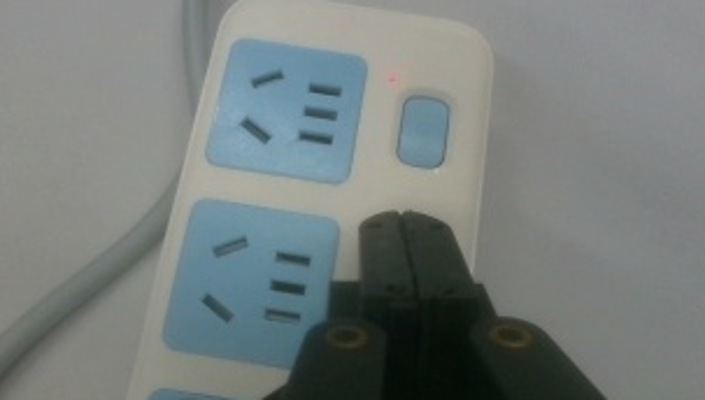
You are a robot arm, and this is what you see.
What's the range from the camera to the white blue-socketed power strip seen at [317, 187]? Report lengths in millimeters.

Around 117 mm.

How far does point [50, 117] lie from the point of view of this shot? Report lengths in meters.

Roughly 0.152 m.

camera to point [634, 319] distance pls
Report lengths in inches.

Somewhere near 5.5 in.

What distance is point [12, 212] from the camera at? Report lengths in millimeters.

Roughly 144 mm.

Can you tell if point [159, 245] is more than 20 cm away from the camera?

No

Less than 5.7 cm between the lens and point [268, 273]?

No

